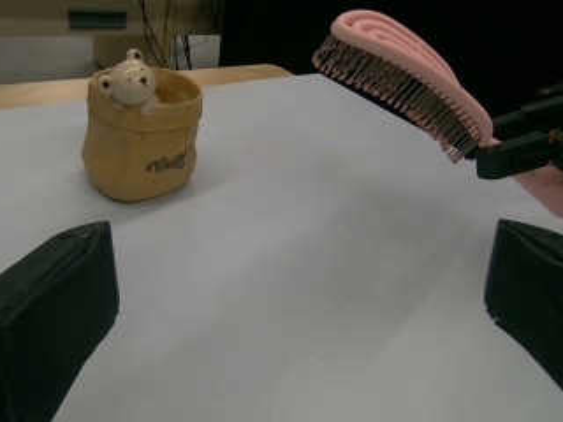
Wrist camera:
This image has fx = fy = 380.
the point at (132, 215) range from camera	269 mm.
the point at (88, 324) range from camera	75 mm.
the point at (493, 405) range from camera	228 mm.
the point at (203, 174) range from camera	333 mm.
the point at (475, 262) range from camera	338 mm.
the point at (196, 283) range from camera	237 mm.
